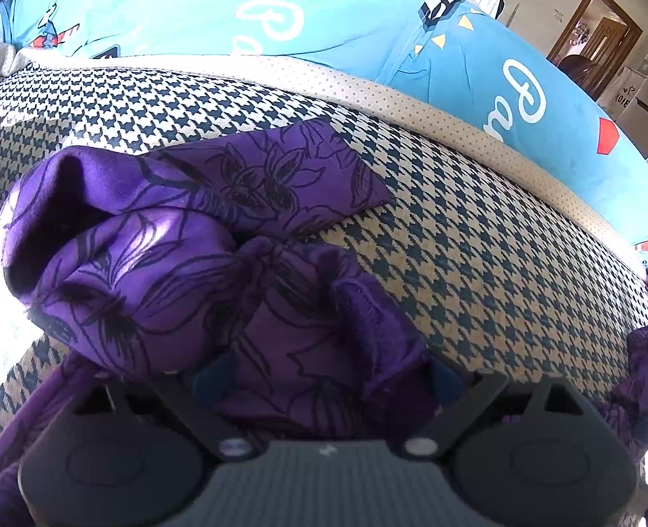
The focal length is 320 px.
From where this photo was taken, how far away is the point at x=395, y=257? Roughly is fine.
226 mm

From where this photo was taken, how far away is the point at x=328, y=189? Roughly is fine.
226 mm

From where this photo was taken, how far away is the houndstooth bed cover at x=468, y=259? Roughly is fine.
243 mm

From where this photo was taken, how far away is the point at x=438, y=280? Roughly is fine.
226 mm

